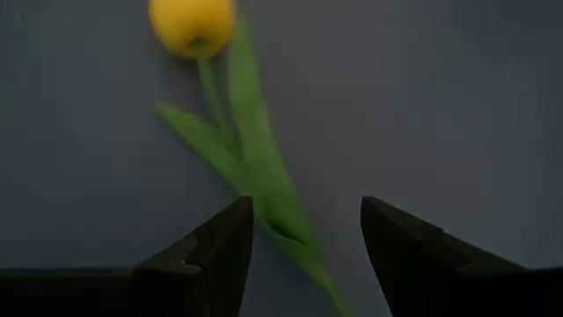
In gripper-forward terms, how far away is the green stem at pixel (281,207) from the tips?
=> 0.3in.
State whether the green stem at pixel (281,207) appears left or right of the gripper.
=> Left.
